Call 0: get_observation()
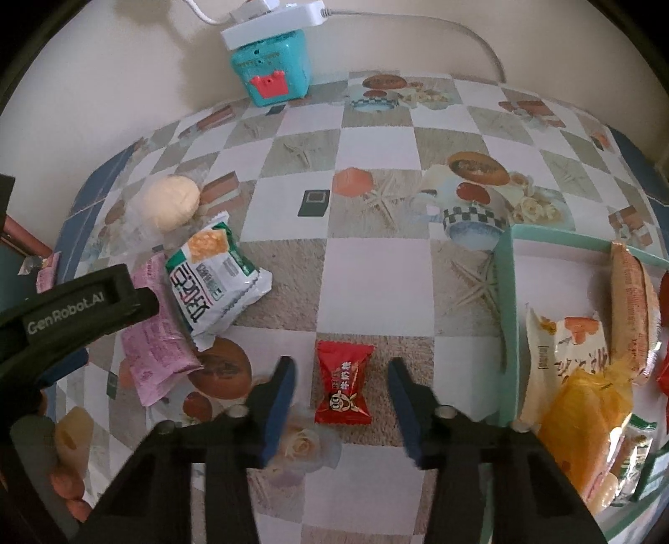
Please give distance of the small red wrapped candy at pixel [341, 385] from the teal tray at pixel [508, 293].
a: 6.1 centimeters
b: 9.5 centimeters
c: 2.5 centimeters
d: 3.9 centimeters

b

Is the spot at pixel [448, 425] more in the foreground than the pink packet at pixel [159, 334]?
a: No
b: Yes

b

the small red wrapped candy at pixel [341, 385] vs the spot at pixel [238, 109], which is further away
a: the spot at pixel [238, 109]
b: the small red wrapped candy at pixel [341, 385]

a

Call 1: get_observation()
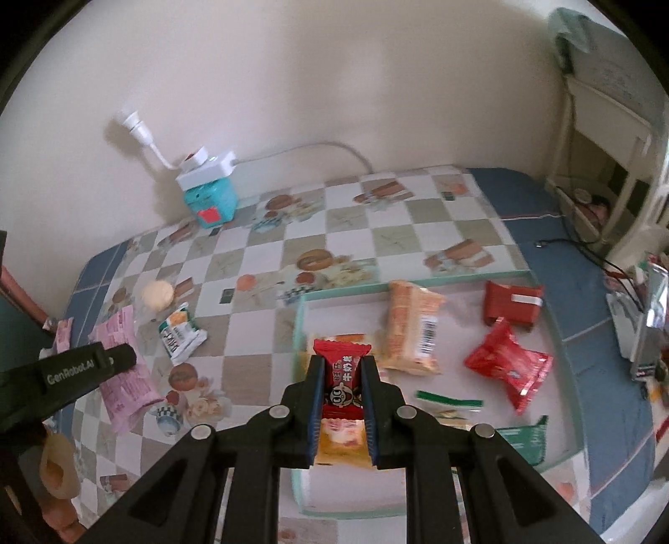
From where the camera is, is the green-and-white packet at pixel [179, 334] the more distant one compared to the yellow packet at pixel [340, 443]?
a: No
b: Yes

b

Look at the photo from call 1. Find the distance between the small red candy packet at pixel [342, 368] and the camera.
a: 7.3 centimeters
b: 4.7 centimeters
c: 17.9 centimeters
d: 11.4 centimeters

d

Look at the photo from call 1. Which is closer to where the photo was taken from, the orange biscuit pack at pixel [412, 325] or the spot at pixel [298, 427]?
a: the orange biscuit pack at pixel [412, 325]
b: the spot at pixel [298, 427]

b

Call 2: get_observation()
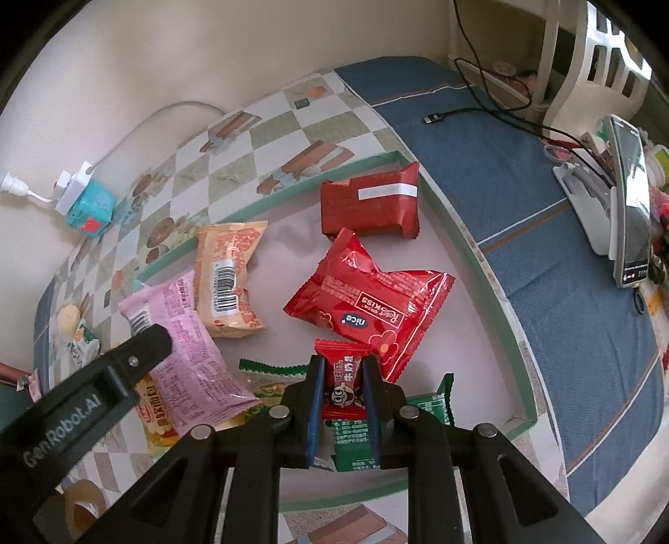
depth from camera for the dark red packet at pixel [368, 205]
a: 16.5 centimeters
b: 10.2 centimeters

a

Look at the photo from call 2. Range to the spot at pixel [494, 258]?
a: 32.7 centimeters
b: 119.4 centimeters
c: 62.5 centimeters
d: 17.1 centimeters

d

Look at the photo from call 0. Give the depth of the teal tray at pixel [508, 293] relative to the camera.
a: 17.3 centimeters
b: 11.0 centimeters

b

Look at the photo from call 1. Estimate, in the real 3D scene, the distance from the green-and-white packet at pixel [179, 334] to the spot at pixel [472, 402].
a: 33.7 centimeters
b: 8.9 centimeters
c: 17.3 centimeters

a

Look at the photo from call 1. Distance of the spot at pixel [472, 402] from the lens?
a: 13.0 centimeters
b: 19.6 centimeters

b

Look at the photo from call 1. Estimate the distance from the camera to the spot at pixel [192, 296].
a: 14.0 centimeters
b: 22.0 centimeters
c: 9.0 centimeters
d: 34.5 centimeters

d

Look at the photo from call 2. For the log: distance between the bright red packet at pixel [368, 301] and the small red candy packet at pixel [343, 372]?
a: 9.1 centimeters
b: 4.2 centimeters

b

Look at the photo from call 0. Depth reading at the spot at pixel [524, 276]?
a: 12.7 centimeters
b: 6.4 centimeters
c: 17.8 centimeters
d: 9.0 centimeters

a

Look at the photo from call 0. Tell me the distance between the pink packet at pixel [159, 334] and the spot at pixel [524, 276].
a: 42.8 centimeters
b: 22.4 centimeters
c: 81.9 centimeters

b

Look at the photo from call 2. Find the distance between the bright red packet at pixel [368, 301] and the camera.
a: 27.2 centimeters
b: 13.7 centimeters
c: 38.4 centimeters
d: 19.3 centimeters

b

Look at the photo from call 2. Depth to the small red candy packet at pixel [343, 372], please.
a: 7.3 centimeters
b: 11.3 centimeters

b

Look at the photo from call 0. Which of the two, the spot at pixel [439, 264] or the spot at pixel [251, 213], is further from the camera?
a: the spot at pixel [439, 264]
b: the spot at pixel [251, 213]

b

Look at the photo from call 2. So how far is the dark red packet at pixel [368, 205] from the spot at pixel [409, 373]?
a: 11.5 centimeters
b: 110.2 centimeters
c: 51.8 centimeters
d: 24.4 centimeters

a

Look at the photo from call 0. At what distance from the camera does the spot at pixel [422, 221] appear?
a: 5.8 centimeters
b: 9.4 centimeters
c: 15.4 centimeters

c

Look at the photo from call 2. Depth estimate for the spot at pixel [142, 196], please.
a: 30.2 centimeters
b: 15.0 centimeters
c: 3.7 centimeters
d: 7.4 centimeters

a

